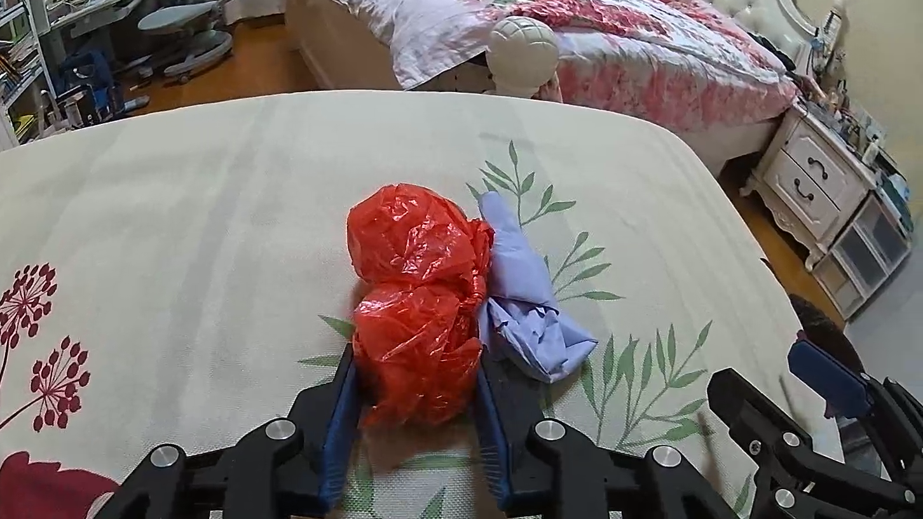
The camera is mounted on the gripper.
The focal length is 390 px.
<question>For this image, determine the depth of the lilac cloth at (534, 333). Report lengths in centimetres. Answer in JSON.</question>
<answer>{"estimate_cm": 11.7}</answer>
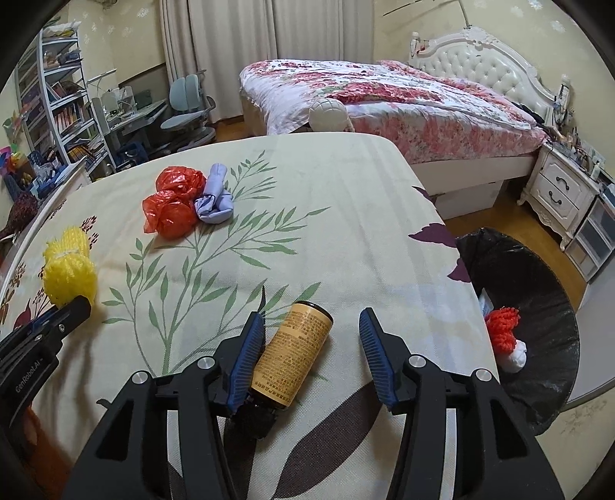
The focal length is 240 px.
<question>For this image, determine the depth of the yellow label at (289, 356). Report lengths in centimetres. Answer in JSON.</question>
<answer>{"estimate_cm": 9.0}</answer>
